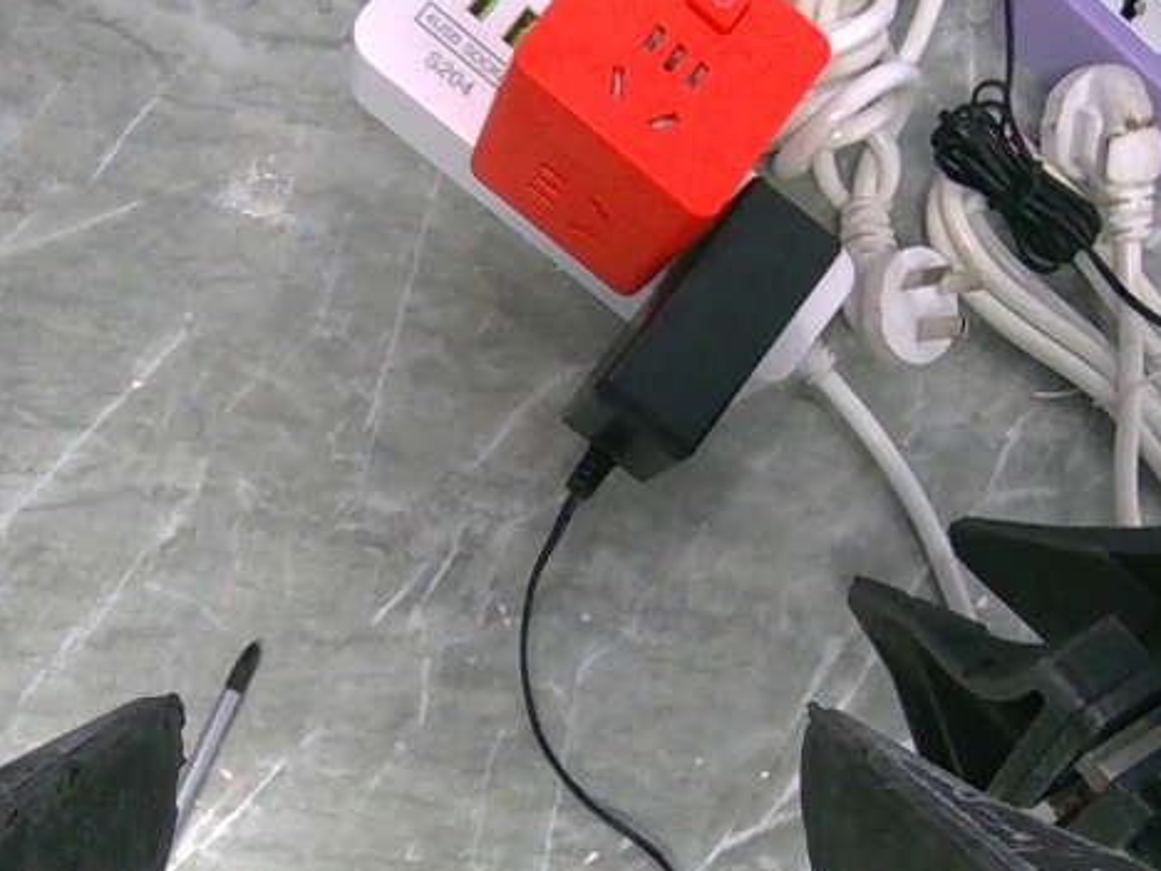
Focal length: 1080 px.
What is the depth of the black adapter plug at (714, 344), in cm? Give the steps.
Physical span ~ 3.0 cm
Opposite edges: (653, 299), (751, 372)
Span in the image = sqrt((751 - 653)**2 + (372 - 299)**2) = 122 px
Depth = focal length * physical span / span in the image = 1080 * 3.0 / 122 = 26.6 cm
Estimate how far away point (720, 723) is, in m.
0.345
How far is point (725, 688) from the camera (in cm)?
34.6
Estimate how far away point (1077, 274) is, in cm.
36.5
